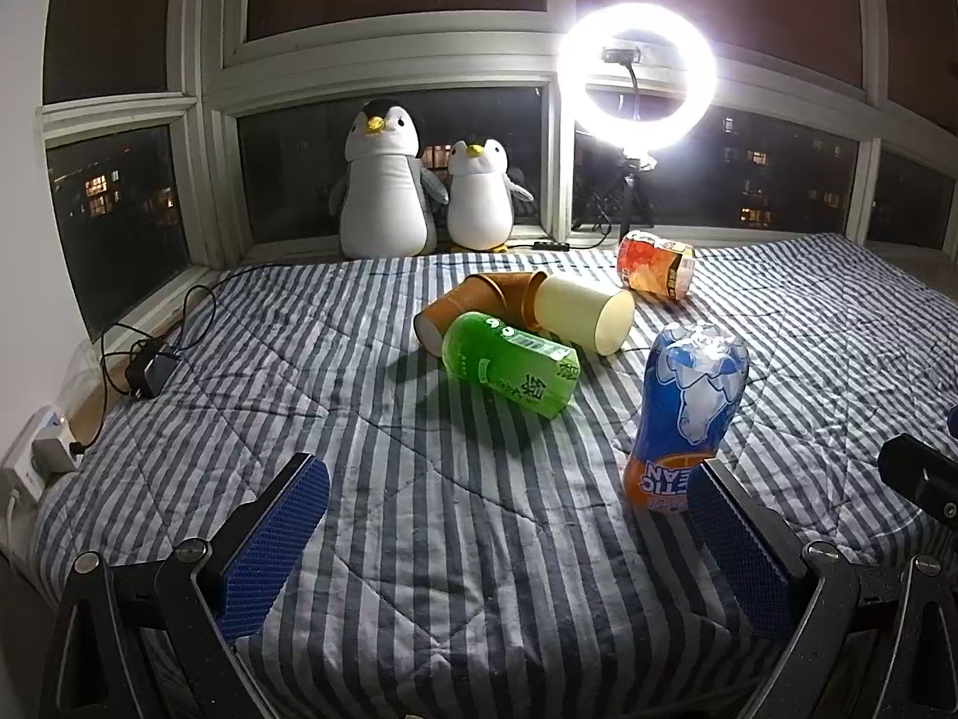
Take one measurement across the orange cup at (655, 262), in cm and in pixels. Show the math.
Physical size ≈ 8.3 cm
Edge pixels: (646, 295), (663, 238)
Size in the image = √((663 − 646)² + (295 − 238)²) = 59 px
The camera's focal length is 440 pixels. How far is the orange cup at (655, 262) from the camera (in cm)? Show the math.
Distance = focal length × physical size ÷ size in the image = 440 × 8.3 ÷ 59 = 61.9 cm
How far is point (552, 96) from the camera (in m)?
0.743
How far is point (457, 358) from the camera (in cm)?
39.9
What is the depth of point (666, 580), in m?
0.231
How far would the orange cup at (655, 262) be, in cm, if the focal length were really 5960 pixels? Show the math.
Distance = focal length × physical size ÷ size in the image = 5960 × 8.3 ÷ 59 = 838.4 cm
